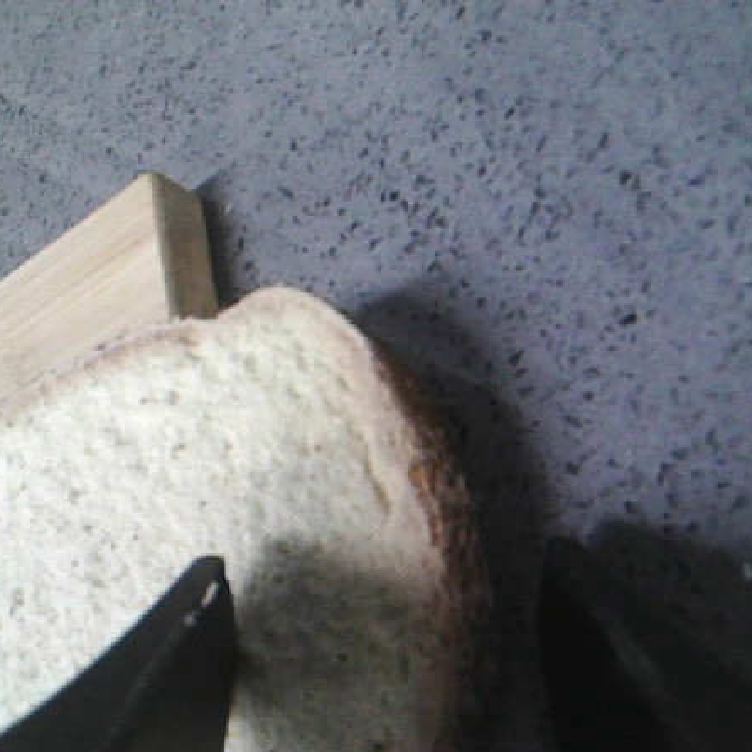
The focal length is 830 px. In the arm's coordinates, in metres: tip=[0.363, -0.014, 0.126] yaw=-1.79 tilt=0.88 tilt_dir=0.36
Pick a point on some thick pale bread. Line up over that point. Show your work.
Thick pale bread: at (252, 437)
Going straight down, the gripper lands at: (397, 613)
Offset right in the picture ≈ -0.025 m
Offset up in the picture ≈ 0.029 m
Picture right, in the arm's axes = (cos(yaw), sin(yaw)) = (cos(-1.79), sin(-1.79)) = (-0.217, -0.976)
Picture up, in the arm's axes = (-sin(yaw), cos(yaw)) = (0.976, -0.217)
Move = offset right · picture right + offset up · picture up = -0.025 · (-0.217, -0.976) + 0.029 · (0.976, -0.217) = (0.034, 0.018) m
Target = tip + move = (0.363, -0.014) + (0.034, 0.018) = (0.397, 0.004) m
Length of the move = √(0.034² + 0.018²) = 0.038 m
Lined up before the move (within 0.02 m)? 0.038 ≥ 0.02, so no
